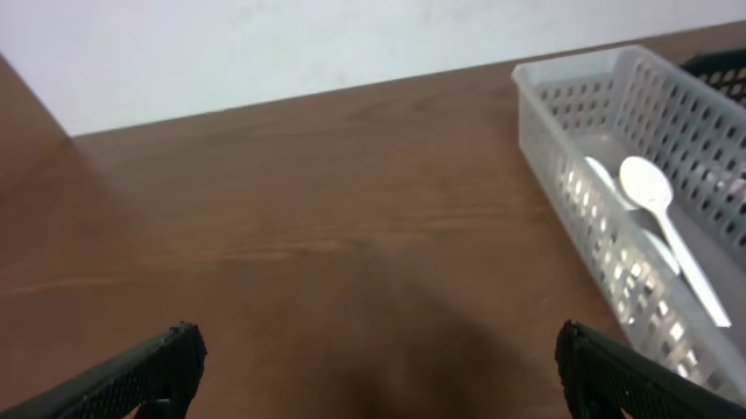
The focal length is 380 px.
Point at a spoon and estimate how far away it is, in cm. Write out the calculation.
Pixel: (653, 199)
Opposite edges: (628, 158), (722, 304)
Size in pixels = √((722 - 628)² + (304 - 158)²) = 174 px
Physical size ≈ 14.7 cm
Distance from the camera = focal length · physical size / size in pixels = 380 · 14.7 / 174 = 32.1 cm
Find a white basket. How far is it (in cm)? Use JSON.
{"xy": [595, 175], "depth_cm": 25.3}
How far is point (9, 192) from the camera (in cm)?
55.0
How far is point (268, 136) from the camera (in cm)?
54.3
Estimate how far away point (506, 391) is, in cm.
24.5
